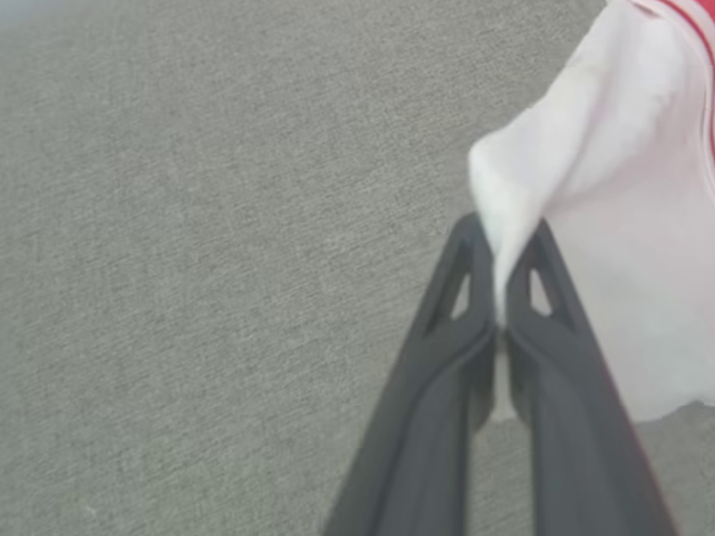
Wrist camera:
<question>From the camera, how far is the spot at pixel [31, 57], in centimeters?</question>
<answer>38.9 centimeters.</answer>
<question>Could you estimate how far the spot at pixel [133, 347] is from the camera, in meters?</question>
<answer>Close to 0.285 meters.</answer>
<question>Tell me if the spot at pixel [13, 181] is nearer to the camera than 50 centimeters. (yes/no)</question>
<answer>Yes.</answer>
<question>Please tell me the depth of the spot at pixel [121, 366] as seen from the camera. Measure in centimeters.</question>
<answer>The spot at pixel [121, 366] sits about 28.3 centimeters away.</answer>
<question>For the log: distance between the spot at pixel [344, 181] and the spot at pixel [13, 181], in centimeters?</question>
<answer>15.9 centimeters</answer>
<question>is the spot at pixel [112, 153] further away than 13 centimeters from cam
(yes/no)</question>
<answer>Yes.</answer>
